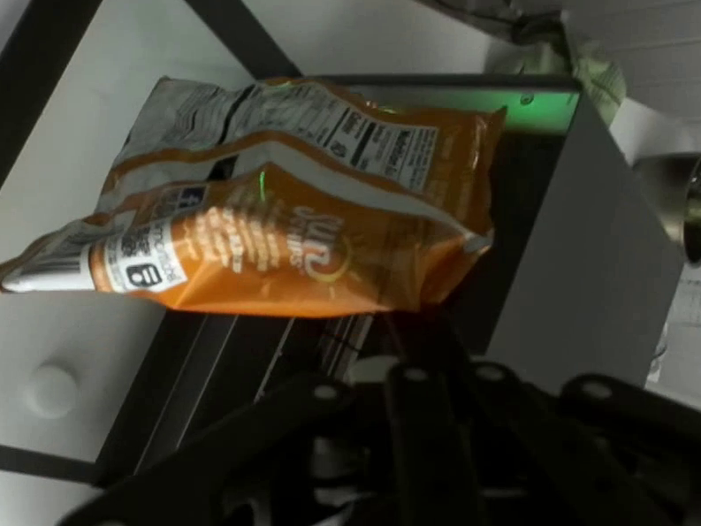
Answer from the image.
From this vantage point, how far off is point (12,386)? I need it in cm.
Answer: approx. 33.6 centimetres
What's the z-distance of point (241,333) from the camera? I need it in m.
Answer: approx. 0.391 metres
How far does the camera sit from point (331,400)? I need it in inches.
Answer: approx. 4.7 inches
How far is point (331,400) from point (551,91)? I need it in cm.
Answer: approx. 27.3 centimetres
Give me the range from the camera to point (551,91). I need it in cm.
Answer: approx. 34.4 centimetres
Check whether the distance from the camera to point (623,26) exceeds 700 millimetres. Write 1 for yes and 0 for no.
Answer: 1
